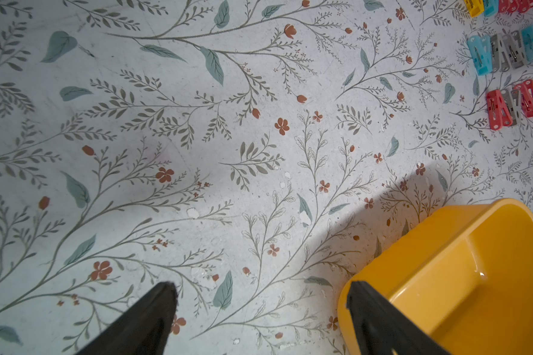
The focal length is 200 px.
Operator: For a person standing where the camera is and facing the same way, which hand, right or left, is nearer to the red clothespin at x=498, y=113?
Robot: right
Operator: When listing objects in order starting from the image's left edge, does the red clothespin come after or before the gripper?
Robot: after
